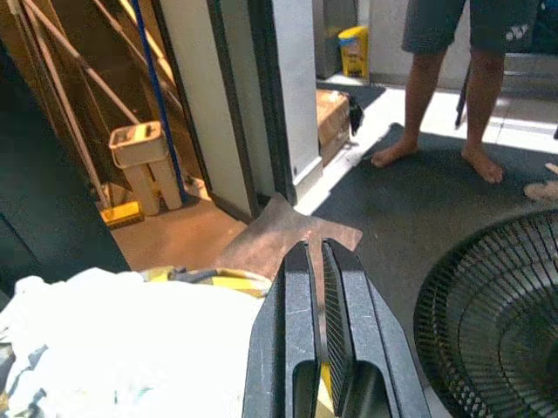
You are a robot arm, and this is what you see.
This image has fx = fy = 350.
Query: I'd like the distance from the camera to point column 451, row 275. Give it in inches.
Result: It's about 14.8 in away.
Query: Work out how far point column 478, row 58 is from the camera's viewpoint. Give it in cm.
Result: The camera is 103.3 cm from point column 478, row 58.
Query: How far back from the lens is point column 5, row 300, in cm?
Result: Approximately 37.4 cm.
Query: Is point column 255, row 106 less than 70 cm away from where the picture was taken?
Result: No
